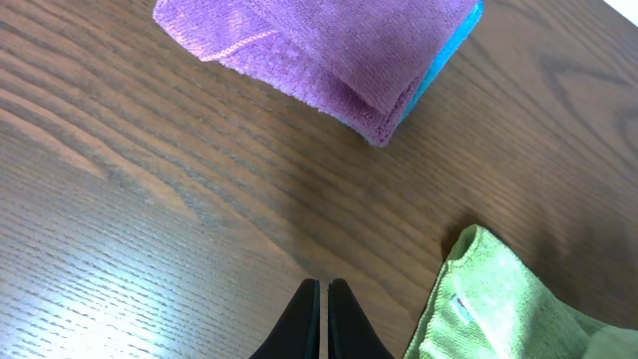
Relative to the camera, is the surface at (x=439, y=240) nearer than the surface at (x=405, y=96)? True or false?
False
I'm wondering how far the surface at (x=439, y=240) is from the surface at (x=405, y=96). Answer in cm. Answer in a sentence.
That's roughly 11.7 centimeters.
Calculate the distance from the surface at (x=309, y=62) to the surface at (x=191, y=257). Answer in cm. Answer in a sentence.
That's roughly 13.6 centimeters.
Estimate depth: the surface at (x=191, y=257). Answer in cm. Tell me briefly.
Around 19.9 centimeters.
